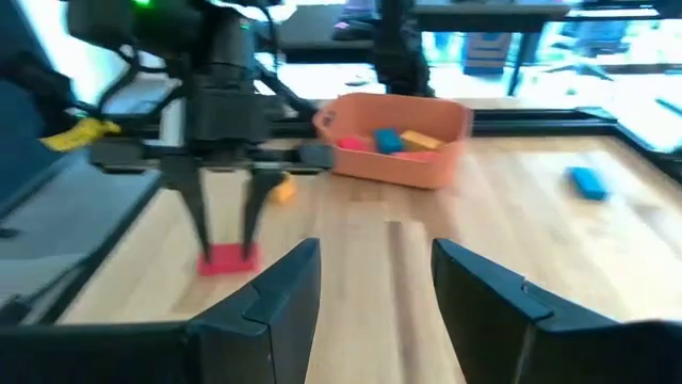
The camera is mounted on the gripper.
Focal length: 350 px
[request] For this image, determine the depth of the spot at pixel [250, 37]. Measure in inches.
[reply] 11.4 in
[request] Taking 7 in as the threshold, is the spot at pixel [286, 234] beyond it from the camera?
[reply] yes
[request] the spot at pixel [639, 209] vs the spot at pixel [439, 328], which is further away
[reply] the spot at pixel [639, 209]
